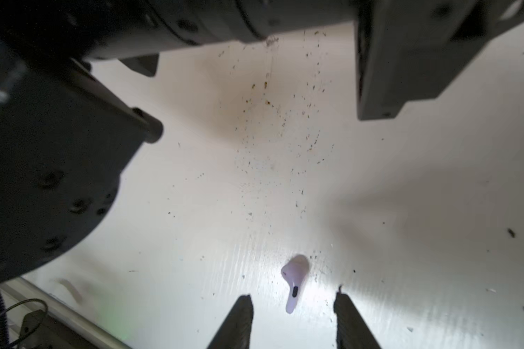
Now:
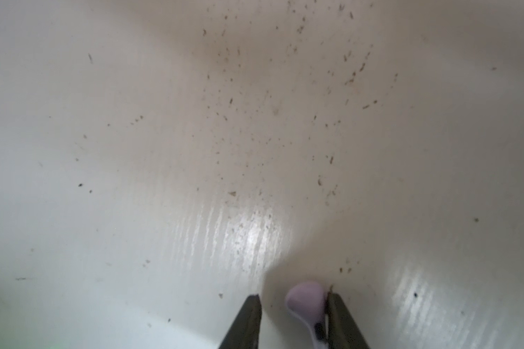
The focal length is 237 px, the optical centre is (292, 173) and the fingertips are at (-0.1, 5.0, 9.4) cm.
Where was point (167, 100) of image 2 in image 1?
[216, 164]
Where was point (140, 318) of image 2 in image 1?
[196, 293]
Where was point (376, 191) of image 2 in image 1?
[327, 208]
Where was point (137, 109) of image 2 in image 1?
[200, 169]
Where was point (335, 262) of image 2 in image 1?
[307, 253]
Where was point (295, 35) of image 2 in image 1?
[281, 128]
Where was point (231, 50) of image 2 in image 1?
[249, 136]
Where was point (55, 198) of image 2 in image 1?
[155, 221]
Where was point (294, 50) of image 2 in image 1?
[281, 135]
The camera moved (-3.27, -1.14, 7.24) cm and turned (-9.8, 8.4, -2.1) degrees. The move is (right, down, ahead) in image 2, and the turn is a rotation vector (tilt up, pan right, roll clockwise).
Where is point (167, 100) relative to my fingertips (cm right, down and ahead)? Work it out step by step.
Same point in image 1: (216, 164)
Lens distortion: small, but non-square pixels can throw off triangulation
Depth by eye ≈ 10.2 cm
Right of the camera = (x − centre x) × depth ÷ focal length = (167 − 292) × 10.2 ÷ 237 = -5.4 cm
Down from the camera = (y − centre y) × depth ÷ focal length = (100 − 173) × 10.2 ÷ 237 = -3.1 cm
From the fingertips = (right, down, depth) − fingertips = (-5.4, -3.1, 10.2) − (-0.1, 5.0, 9.4) = (-5.3, -8.1, 0.8) cm
Is that point where the fingertips would close? no
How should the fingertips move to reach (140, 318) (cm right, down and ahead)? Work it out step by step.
Same point in image 1: (196, 293)
Lens distortion: small
Without the rotation = (196, 293) rotated by (9.8, -8.4, 2.1) degrees = (157, 248)
Shift in y = 248 − 318 = -70 px
Pixels from centre = 248 − 173 = 75 px
Depth = (focal length × move down − pixels from centre × move ahead) ÷ shift = (237 × (-1.14) − 75 × 7.24) ÷ (-70) = (-270.18 − 543) ÷ (-70) = -813.18 ÷ (-70) = 11.6 cm
Right of the camera ≈ -7.5 cm
Down from the camera ≈ 6.7 cm
From the fingertips = (right, down, depth) − fingertips = (-7.5, 6.7, 11.6) − (-0.1, 5.0, 9.4) = (-7.4, 1.7, 2.2) cm
Is that point where the fingertips would close? no
